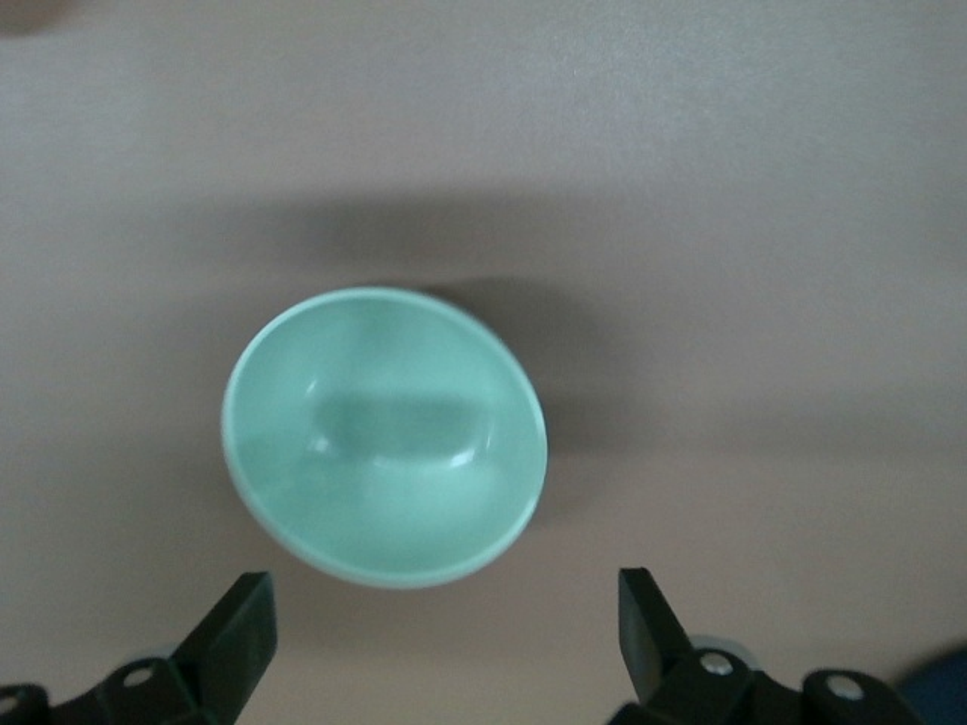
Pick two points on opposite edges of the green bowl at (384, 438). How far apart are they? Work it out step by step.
Physical span ≈ 13.4 cm
Edges: (384, 289), (384, 586)
Span in pixels = 586 − 289 = 297 px
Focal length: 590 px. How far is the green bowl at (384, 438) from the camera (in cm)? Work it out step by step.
Depth = focal length × physical span ÷ span in pixels = 590 × 13.4 ÷ 297 = 26.6 cm
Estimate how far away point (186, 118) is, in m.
0.254
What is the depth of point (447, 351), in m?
0.273
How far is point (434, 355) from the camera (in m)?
0.275
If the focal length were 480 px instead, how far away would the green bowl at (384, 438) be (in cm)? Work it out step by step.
Depth = focal length × physical span ÷ span in pixels = 480 × 13.4 ÷ 297 = 21.7 cm
